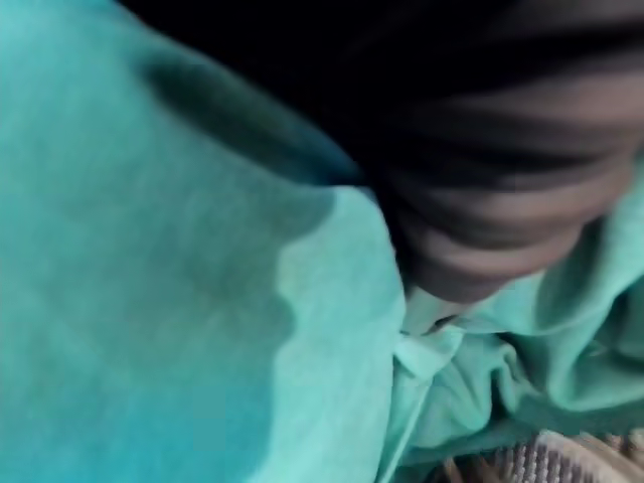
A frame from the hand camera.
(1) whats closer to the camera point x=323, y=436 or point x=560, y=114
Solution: Point x=560, y=114
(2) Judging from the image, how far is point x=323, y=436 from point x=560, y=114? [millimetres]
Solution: ~82 mm
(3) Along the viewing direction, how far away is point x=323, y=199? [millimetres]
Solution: ~71 mm
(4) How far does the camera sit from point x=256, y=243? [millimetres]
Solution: ~65 mm
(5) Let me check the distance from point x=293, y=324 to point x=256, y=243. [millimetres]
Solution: ~20 mm
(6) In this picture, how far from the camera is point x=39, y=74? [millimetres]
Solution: ~52 mm
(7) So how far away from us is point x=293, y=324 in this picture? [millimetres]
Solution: ~69 mm
